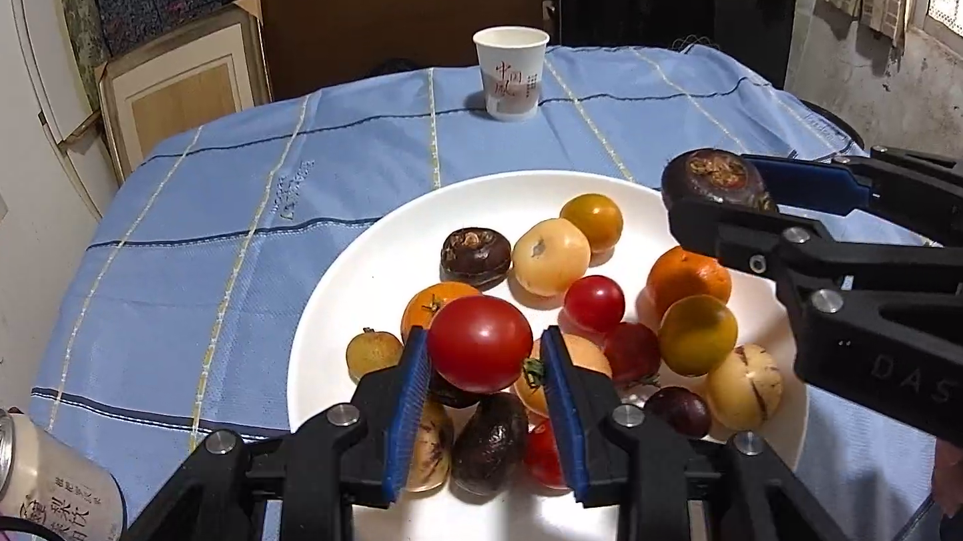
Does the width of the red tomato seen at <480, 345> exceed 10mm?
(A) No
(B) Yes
B

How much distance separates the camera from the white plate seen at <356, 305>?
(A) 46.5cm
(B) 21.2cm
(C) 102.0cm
B

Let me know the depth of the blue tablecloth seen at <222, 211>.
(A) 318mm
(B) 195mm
A

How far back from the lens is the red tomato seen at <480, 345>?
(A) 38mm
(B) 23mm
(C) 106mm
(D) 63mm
C

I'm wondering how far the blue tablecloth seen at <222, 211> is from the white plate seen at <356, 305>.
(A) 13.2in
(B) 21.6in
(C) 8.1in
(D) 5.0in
C

